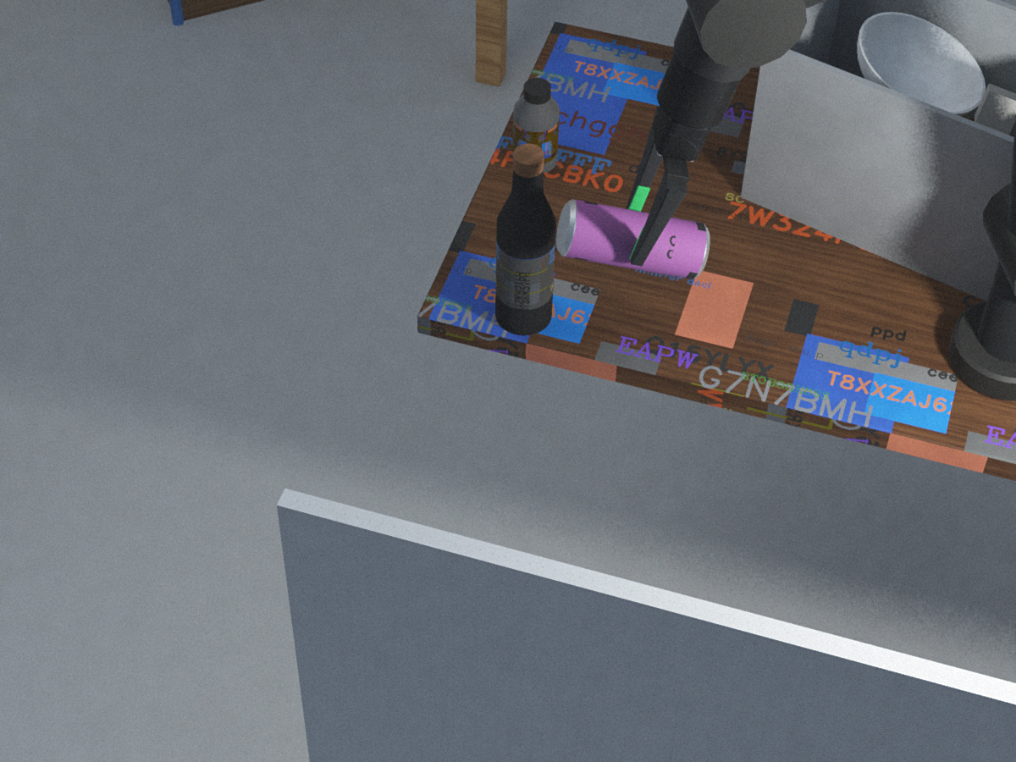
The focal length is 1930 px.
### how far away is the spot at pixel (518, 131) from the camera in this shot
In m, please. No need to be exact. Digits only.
2.1

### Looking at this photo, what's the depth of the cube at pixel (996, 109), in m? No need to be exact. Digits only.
2.0

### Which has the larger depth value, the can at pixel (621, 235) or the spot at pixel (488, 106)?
spot at pixel (488, 106)

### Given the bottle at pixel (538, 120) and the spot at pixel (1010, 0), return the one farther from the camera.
spot at pixel (1010, 0)

